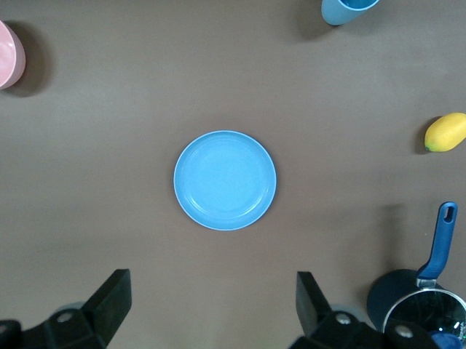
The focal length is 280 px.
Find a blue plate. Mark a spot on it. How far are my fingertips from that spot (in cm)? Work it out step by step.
Where the fingertips would meet: at (216, 278), depth ≈ 16.4 cm
Blue plate: at (225, 180), depth ≈ 55.7 cm
Ahead = object depth − fingertip depth = 55.7 − 16.4 = 39.3 cm
Right of the fingertips ≈ -0.8 cm
Down from the fingertips ≈ -5.0 cm
Straight-line distance = √(ahead² + right² + down²) = √(39.3² + (-0.8)² + (-5.0)²) = 39.6 cm
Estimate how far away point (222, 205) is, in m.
0.566
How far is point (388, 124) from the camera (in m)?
0.545
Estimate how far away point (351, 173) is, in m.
0.563
